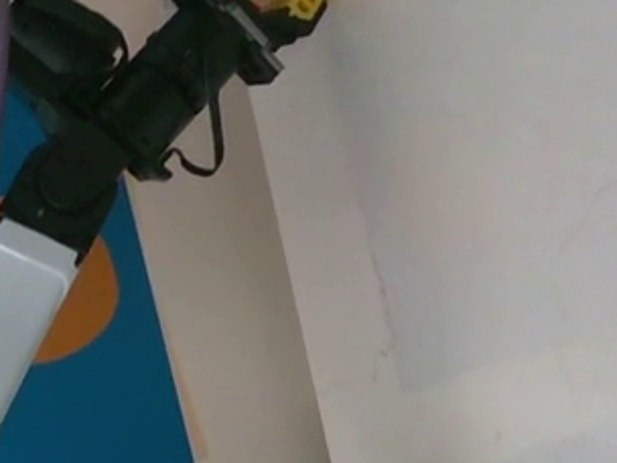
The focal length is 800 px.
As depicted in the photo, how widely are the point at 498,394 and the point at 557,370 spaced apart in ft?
0.24

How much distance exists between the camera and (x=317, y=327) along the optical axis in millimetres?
778

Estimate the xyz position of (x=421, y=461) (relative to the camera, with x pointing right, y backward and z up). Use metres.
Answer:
(0.091, -0.632, -0.187)

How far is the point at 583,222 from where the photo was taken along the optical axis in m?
0.40

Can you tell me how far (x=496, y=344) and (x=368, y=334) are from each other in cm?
19.1

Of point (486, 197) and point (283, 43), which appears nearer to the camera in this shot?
point (486, 197)

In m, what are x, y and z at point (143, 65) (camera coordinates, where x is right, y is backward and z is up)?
(-0.104, -0.522, 0.104)

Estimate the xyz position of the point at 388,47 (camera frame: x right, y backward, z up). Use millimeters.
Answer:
(55, -547, 124)

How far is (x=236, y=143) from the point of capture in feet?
2.82

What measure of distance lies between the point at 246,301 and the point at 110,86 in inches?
14.99

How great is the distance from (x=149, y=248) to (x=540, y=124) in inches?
19.56

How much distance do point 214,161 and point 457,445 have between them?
1.354ft

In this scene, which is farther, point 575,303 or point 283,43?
point 283,43

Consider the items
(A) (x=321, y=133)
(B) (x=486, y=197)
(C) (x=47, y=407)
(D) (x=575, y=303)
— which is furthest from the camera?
(C) (x=47, y=407)

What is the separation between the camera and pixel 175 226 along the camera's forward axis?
83.2cm

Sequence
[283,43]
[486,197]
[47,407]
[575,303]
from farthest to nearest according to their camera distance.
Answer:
[47,407] > [283,43] > [486,197] > [575,303]

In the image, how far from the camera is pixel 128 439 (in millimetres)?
798

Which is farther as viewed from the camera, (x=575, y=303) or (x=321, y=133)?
(x=321, y=133)

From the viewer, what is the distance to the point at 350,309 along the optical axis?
69.6 cm

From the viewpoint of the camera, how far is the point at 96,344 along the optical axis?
0.80 meters

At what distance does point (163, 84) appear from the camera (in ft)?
1.71

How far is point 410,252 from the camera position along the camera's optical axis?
578mm

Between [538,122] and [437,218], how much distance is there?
12.8 cm
